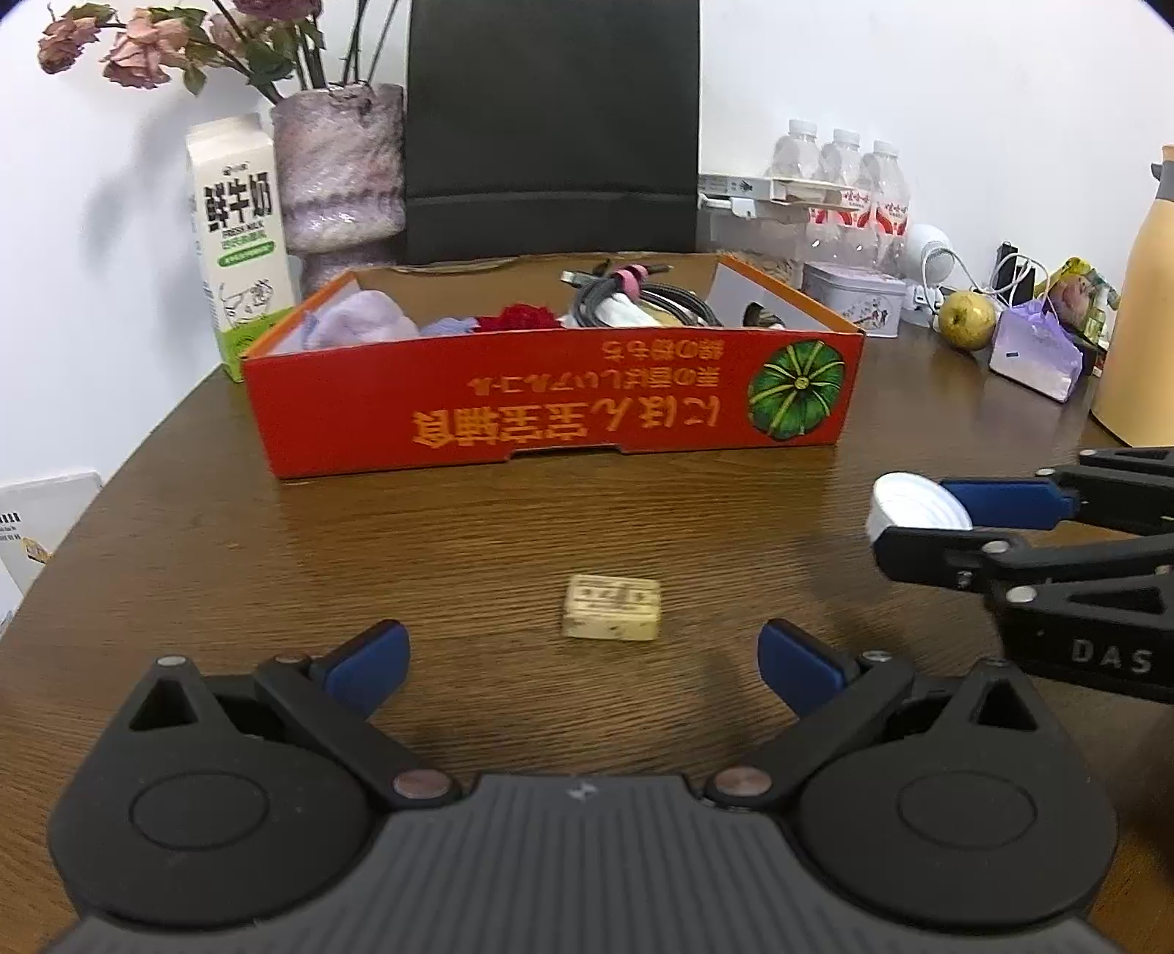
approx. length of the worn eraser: 3.1 centimetres
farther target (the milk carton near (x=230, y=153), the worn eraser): The milk carton
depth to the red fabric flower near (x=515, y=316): 29.6 centimetres
